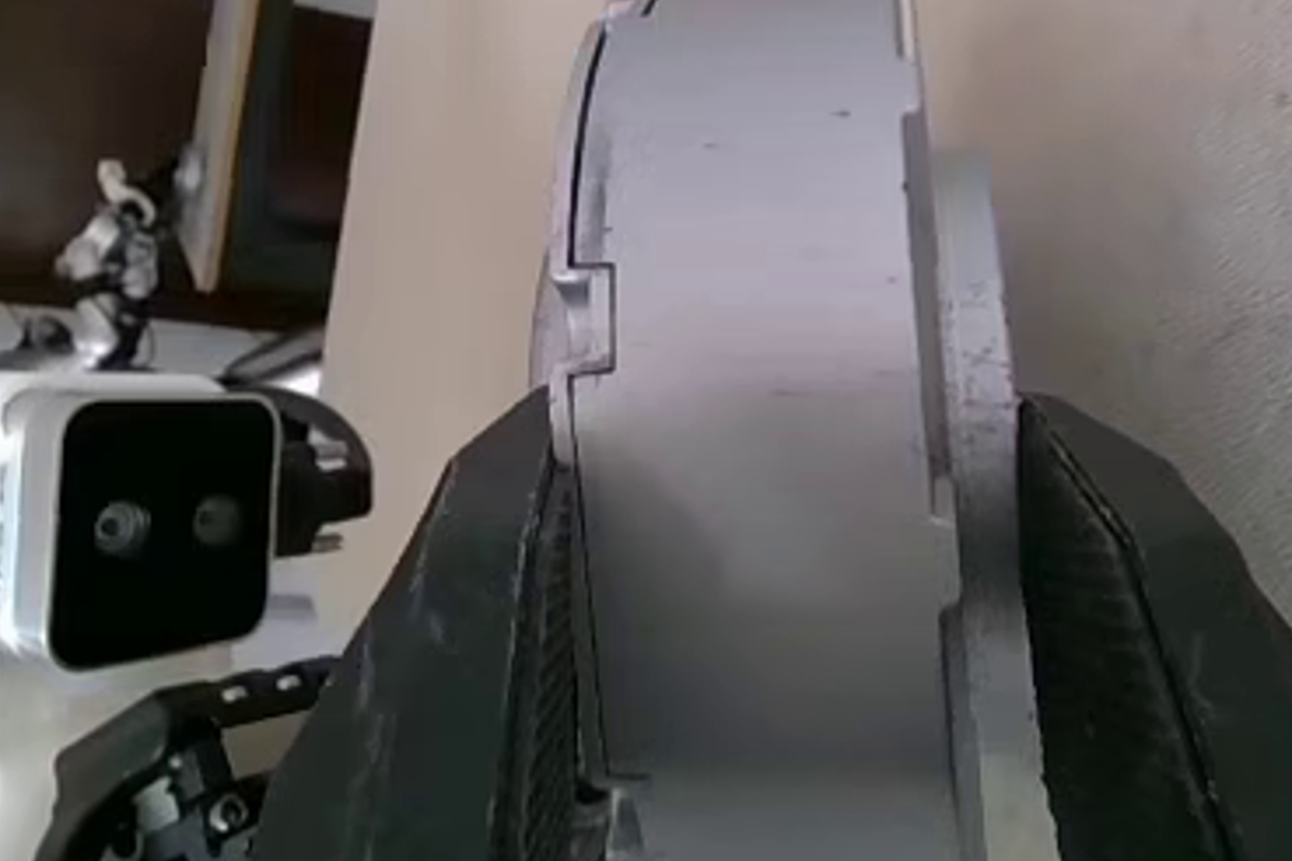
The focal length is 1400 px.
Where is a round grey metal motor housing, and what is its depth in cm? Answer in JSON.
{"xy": [775, 372], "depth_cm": 8.9}
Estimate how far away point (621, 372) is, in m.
0.092
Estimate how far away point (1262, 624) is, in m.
0.071
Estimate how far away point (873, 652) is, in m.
0.086
